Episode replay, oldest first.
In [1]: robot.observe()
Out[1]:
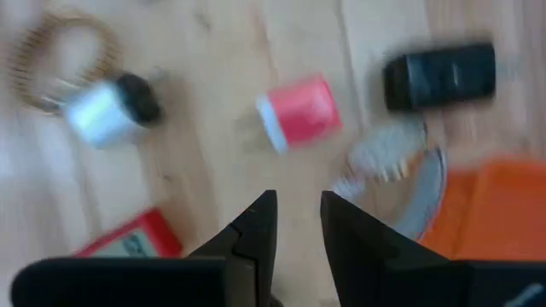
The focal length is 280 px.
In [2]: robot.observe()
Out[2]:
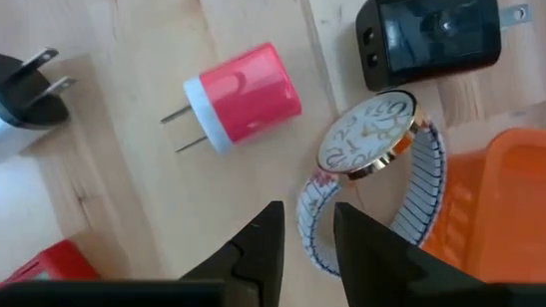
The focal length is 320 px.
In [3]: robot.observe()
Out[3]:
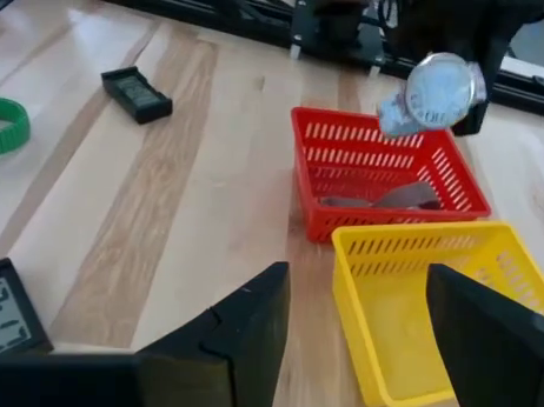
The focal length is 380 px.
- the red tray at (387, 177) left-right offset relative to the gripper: 55 millimeters right
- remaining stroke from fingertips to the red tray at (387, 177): 278 millimeters
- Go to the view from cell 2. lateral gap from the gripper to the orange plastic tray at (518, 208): 95 millimeters right
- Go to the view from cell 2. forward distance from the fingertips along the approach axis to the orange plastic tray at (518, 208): 29 millimeters
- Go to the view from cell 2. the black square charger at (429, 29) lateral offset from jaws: 38 millimeters right
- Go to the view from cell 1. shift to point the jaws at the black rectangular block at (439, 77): 63 millimeters right and 45 millimeters up
